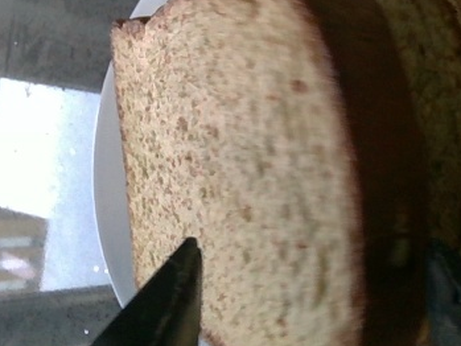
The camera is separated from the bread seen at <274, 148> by 11.9 centimeters.
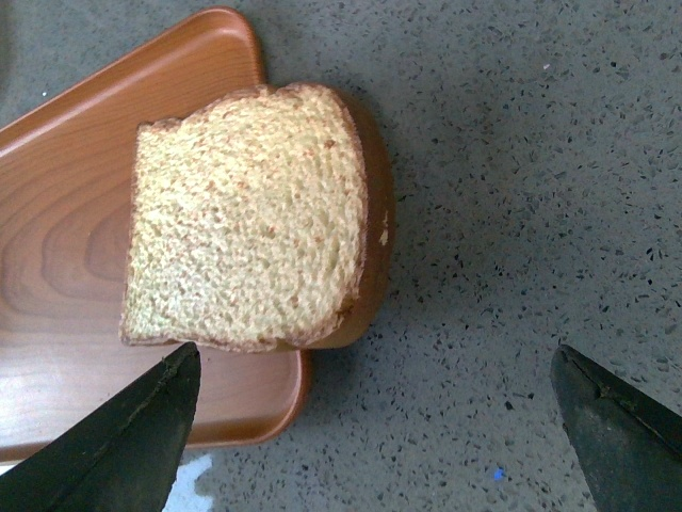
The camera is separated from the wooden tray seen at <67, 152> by 27.4 centimeters.
